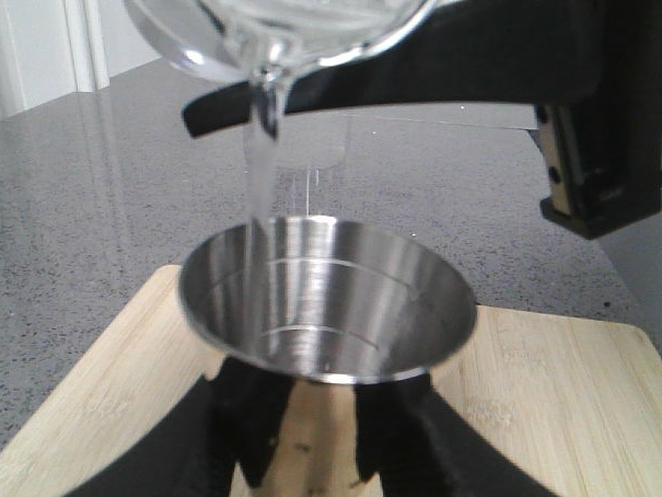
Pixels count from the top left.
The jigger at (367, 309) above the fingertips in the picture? Yes
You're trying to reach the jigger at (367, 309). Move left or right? Right
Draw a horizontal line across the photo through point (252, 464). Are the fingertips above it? Yes
